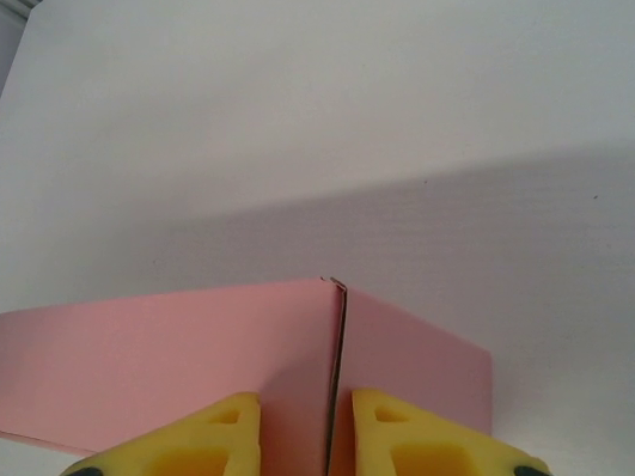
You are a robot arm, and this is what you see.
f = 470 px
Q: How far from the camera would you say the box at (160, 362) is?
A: 4.4 in
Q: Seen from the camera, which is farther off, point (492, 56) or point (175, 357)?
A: point (492, 56)
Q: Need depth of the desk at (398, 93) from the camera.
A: 8.7 in
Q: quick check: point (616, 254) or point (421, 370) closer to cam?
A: point (421, 370)
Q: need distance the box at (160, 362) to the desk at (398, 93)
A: 6.5 in
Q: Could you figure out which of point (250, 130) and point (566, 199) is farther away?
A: point (250, 130)
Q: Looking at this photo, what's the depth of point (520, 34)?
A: 7.6 in
